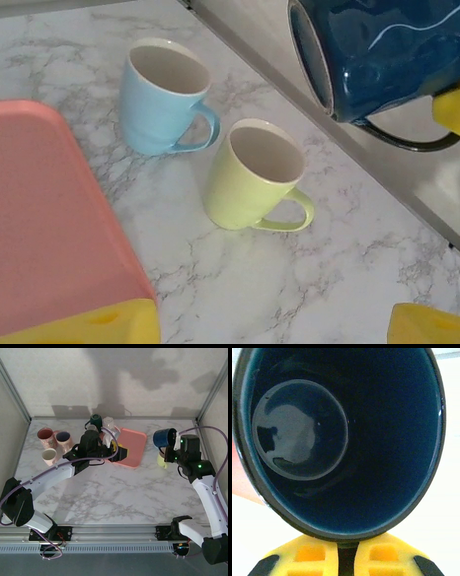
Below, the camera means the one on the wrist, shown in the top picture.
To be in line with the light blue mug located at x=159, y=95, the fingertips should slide 0.108m to the left.
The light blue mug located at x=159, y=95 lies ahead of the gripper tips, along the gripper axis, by 0.283m.
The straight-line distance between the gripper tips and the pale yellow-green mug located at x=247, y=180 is 0.257m.
